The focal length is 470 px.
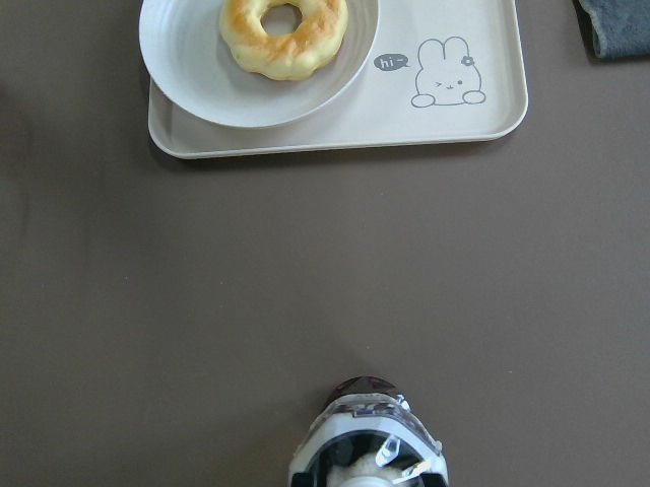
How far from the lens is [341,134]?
383 mm

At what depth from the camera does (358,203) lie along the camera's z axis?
0.37m

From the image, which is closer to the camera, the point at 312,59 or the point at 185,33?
the point at 312,59

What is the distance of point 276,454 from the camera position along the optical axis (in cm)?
33.9

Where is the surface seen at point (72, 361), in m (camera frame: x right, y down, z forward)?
(-0.197, 0.093, 0.364)

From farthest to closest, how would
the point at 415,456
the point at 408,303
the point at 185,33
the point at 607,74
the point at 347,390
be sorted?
the point at 185,33, the point at 607,74, the point at 408,303, the point at 347,390, the point at 415,456

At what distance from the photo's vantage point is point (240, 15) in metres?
0.38

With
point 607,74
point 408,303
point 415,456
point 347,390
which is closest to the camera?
point 415,456

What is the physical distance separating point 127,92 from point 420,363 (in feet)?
1.09

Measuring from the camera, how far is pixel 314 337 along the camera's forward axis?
354mm

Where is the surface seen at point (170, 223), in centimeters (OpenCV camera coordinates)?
(-12.7, -1.5, 38.1)

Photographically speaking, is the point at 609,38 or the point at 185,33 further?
the point at 185,33

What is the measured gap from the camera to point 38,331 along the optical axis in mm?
371

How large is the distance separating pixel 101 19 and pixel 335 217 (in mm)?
287

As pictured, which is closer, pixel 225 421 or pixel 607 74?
pixel 225 421

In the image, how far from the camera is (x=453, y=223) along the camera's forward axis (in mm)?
364

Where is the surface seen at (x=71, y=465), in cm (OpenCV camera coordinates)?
(-18.9, 16.6, 34.8)

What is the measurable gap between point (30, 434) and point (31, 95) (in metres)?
0.29

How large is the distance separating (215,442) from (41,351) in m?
0.16

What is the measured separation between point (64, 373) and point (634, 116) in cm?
49.0

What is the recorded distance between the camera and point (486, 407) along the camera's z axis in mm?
334

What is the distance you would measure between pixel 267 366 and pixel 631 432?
26.0 centimetres

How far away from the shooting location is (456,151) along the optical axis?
1.232 ft
